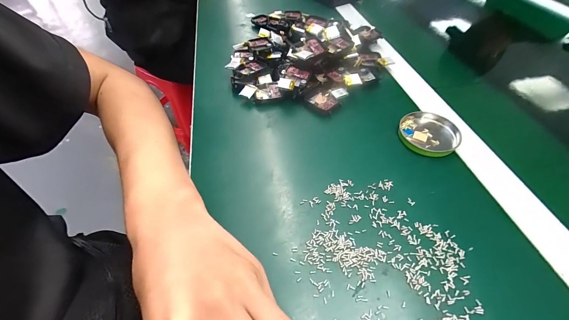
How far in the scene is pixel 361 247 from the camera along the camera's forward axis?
0.740 feet

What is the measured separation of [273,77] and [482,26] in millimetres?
1115

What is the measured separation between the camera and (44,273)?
233 millimetres

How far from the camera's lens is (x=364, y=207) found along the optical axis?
0.827 feet

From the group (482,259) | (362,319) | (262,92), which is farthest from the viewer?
(262,92)

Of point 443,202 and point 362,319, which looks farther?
point 443,202

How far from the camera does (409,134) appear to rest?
1.023ft

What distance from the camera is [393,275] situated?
21.2 centimetres

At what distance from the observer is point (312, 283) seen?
8.28 inches

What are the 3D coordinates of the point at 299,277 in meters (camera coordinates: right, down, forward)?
(0.012, 0.097, 0.214)

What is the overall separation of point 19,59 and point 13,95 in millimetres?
33

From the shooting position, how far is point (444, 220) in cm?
24.0

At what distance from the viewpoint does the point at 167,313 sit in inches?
4.99

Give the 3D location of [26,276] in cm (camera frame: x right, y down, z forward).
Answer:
(-22.0, 9.9, 22.1)

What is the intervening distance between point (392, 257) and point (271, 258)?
0.103 meters

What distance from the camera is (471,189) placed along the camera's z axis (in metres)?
0.263

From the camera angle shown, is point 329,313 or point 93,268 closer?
point 329,313

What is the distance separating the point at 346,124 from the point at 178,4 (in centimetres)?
69.0

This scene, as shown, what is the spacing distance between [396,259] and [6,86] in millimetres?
355

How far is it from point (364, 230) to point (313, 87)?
0.209 meters

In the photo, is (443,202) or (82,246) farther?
(82,246)

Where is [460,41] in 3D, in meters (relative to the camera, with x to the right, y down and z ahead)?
(0.753, -0.505, 1.109)

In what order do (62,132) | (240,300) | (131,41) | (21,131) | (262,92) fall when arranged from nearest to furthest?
1. (240,300)
2. (21,131)
3. (62,132)
4. (262,92)
5. (131,41)
